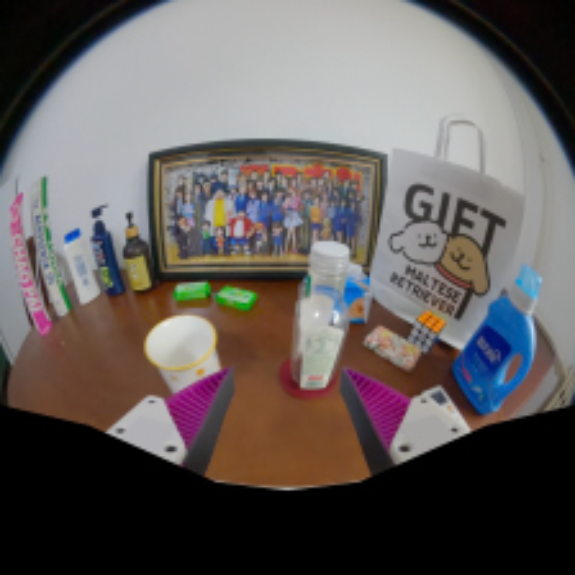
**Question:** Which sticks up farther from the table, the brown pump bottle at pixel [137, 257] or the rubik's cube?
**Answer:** The brown pump bottle.

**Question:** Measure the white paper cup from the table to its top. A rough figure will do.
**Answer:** 9cm.

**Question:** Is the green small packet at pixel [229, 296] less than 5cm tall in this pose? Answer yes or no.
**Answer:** Yes.

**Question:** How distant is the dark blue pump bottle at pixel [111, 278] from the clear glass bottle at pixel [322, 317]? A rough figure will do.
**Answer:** 53cm.

